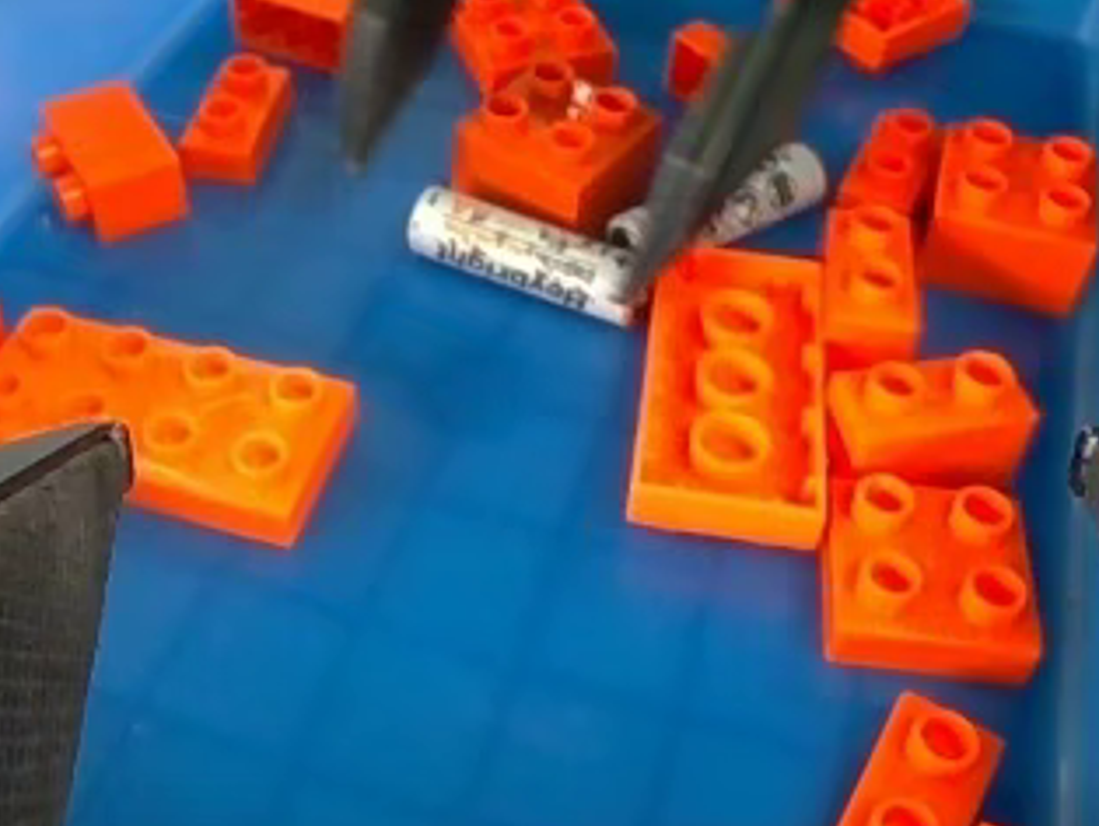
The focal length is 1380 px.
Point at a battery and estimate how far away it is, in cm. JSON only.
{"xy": [467, 236], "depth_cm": 25.5}
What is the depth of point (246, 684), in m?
0.199
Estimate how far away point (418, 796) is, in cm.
18.9
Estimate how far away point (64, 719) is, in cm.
8.6
